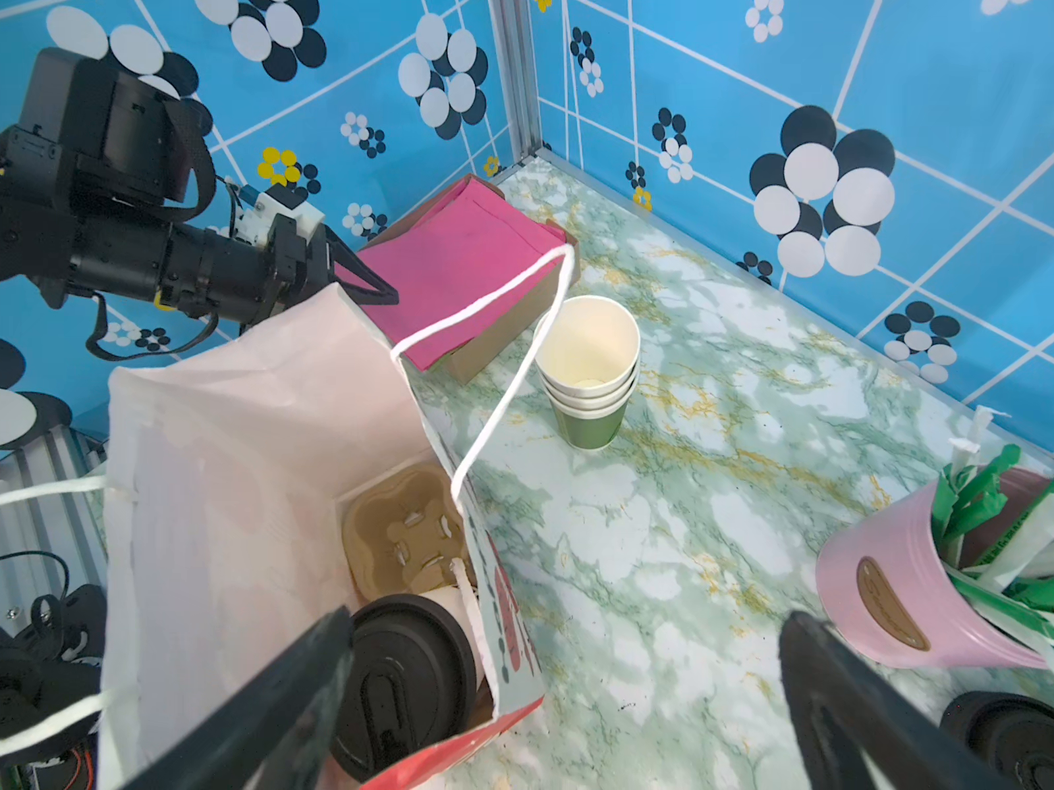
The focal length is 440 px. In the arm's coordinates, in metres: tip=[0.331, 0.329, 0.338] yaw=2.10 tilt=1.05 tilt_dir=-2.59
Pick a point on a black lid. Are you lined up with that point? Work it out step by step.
Black lid: pixel (411, 681)
Where the gripper would land if it went straight down: (566, 682)
Error right in the image: about -0.080 m
Error up in the image: about -0.006 m
Image right, in the arm's axes = (cos(yaw), sin(yaw)) = (cos(2.10), sin(2.10)) = (-0.505, 0.863)
Image up, in the arm's axes = (-sin(yaw), cos(yaw)) = (-0.863, -0.505)
Move = error right * image right + error up * image up = -0.080 * (-0.505, 0.863) + (-0.006) * (-0.863, -0.505) = (0.046, -0.066) m
Target = tip + move = (0.331, 0.329) + (0.046, -0.066) = (0.377, 0.263) m
Distance to move = sqrt(0.046^2 + (-0.066)^2) = 0.080 m
Lined up (within 0.02 m)? 0.080 >= 0.02, so no
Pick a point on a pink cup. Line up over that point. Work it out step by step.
Pink cup: pixel (894, 604)
Where the gripper would land if it went straight down: (566, 682)
Error right in the image: about 0.215 m
Error up in the image: about 0.040 m
Image right, in the arm's axes = (cos(yaw), sin(yaw)) = (cos(2.10), sin(2.10)) = (-0.505, 0.863)
Image up, in the arm's axes = (-sin(yaw), cos(yaw)) = (-0.863, -0.505)
Move = error right * image right + error up * image up = 0.215 * (-0.505, 0.863) + 0.040 * (-0.863, -0.505) = (-0.143, 0.165) m
Target = tip + move = (0.331, 0.329) + (-0.143, 0.165) = (0.188, 0.494) m
Distance to move = sqrt((-0.143)^2 + 0.165^2) = 0.218 m
Lined up already (within 0.02 m)? 0.218 >= 0.02, so no
